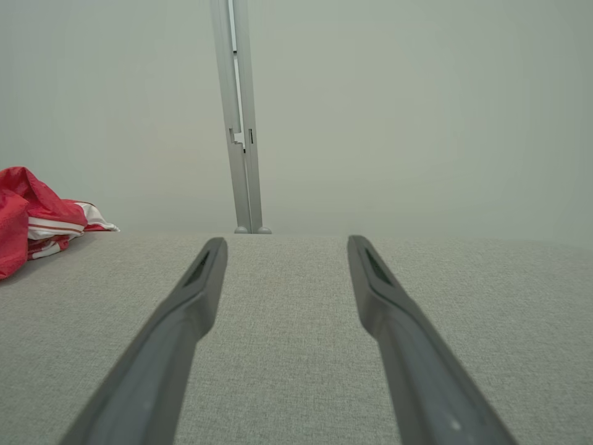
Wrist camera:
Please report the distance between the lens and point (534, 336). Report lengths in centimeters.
Looks like 29.0 centimeters.
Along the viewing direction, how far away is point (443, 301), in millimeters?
Approximately 335 millimeters.
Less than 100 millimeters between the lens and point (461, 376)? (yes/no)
yes
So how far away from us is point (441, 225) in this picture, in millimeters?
Point (441, 225) sits about 772 millimeters away.
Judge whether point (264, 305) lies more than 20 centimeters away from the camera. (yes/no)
yes
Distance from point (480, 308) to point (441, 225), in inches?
I'd say 19.1 inches.
